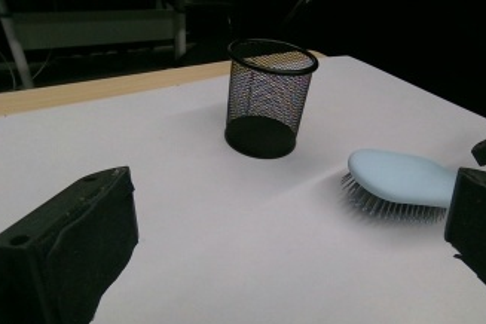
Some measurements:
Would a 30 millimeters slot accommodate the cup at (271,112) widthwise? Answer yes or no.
No
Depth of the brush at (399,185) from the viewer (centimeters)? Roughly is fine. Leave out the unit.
28
